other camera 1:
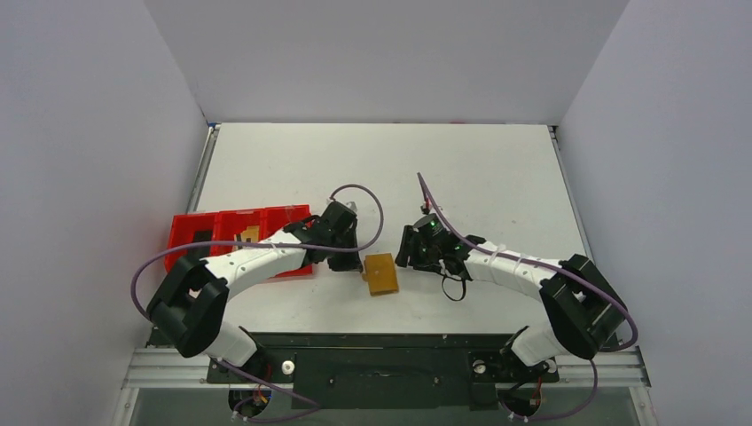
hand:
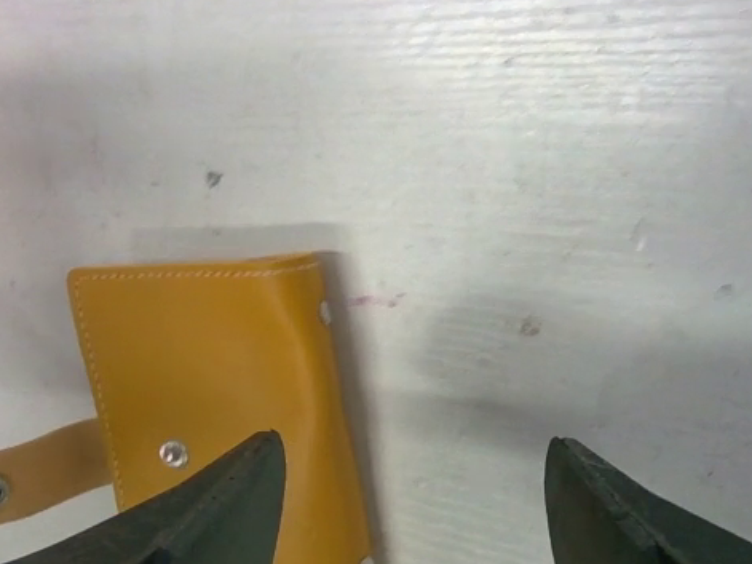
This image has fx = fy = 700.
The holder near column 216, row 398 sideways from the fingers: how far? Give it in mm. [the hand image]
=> 52 mm left, more or less.
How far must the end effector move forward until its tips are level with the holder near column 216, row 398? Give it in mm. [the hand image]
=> Roughly 27 mm.
